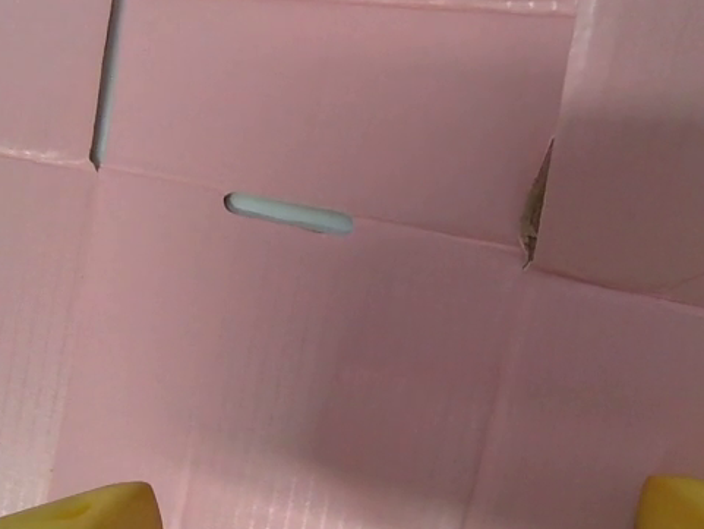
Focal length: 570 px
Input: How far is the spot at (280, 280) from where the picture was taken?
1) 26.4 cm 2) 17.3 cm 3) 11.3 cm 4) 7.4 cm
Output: 3)
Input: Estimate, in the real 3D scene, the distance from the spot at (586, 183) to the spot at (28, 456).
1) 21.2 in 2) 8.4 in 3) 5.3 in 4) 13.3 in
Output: 3)
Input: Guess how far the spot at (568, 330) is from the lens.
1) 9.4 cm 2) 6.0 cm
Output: 1)
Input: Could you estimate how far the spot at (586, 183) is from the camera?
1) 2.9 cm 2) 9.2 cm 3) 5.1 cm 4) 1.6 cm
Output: 2)
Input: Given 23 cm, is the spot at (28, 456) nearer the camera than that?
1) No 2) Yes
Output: 2)
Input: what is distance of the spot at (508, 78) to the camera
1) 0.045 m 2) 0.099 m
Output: 2)
